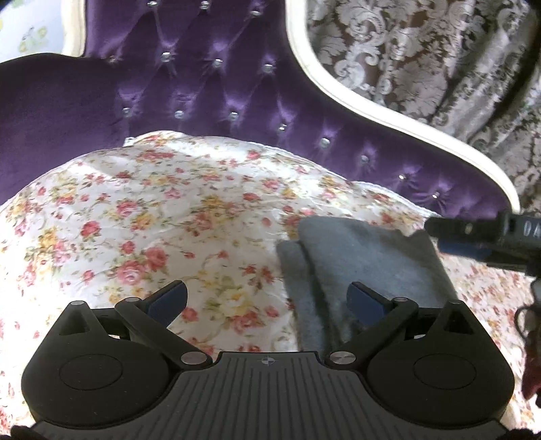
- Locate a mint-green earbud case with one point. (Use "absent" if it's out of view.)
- absent
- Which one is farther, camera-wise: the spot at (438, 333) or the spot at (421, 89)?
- The spot at (421, 89)
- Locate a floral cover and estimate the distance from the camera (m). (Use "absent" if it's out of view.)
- (135, 217), 0.238 metres
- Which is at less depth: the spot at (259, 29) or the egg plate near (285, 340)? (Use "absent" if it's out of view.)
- absent
